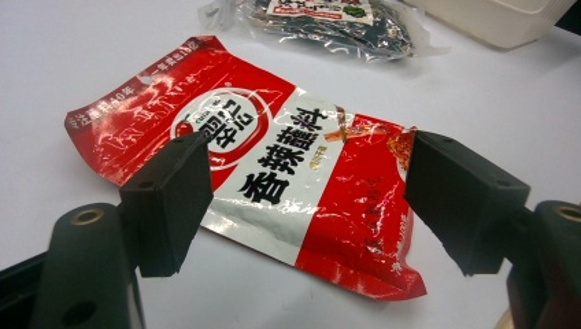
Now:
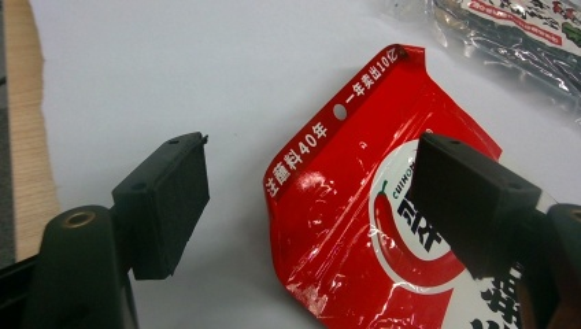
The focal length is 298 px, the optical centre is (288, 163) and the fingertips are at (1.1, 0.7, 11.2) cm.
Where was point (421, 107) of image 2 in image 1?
[220, 70]
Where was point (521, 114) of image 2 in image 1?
[326, 67]
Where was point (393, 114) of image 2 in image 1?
[195, 77]
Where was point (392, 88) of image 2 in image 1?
[193, 63]
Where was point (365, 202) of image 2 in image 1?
[169, 126]
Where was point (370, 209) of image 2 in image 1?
[172, 130]
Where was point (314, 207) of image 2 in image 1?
[123, 130]
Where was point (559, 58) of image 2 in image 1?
[343, 27]
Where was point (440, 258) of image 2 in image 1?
[232, 150]
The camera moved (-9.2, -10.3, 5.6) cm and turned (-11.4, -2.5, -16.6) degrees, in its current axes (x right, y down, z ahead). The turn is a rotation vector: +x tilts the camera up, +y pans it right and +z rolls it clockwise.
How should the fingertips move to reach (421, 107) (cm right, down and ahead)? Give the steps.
Same point in image 1: (220, 70)
Lens distortion: small
Without the rotation = (220, 70) rotated by (11.4, 2.5, 16.6) degrees = (269, -14)
Parallax in x = 269 - 421 = -152 px
Pixels from centre = 269 - 288 = -19 px
Depth = (focal length · move right - pixels from centre · move ahead) / parallax = (298 · (-9.2) - (-19) · 5.6) / (-152) = (-2741.6 - (-106.4)) / (-152) = -2635.2 / (-152) = 17.3 cm
Right of the camera = (x - centre x) · depth / focal length = (421 - 288) · 17.3 / 298 = 7.7 cm
Down from the camera = (y - centre y) · depth / focal length = (107 - 163) · 17.3 / 298 = -3.3 cm
Offset = (right, down, depth) - fingertips = (7.7, -3.3, 17.3) - (1.1, 0.7, 11.2) = (6.6, -4.0, 6.1) cm
Between the fingers? no
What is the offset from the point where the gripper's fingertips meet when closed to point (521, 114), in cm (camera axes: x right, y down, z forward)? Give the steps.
Same point in image 1: (326, 67)
Lens distortion: small
Without the rotation = (326, 67) rotated by (11.4, 2.5, 16.6) degrees = (381, 15)
Parallax in x = 381 - 521 = -140 px
Pixels from centre = 381 - 288 = 93 px
Depth = (focal length · move right - pixels from centre · move ahead) / parallax = (298 · (-9.2) - 93 · 5.6) / (-140) = (-2741.6 - 520.8) / (-140) = -3262.4 / (-140) = 23.3 cm
Right of the camera ≈ 18.4 cm
Down from the camera ≈ -3.9 cm
Offset = (right, down, depth) - fingertips = (18.4, -3.9, 23.3) - (1.1, 0.7, 11.2) = (17.3, -4.6, 12.1) cm
Between the fingers? no
